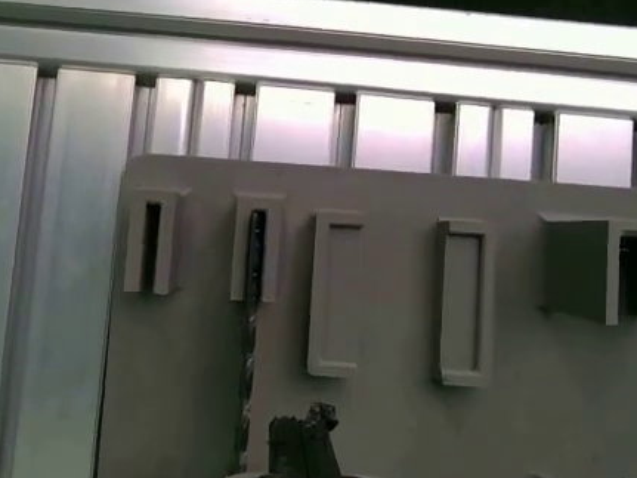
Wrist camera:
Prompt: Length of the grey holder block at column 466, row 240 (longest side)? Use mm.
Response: 58 millimetres

